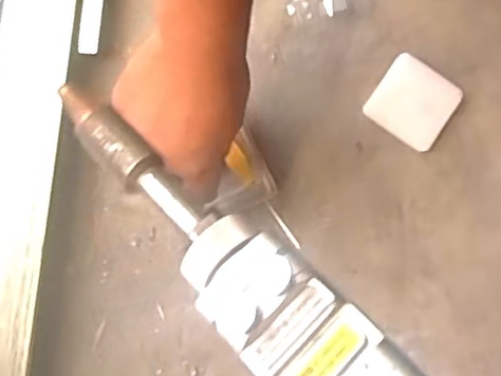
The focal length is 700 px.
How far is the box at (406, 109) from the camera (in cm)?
57.4
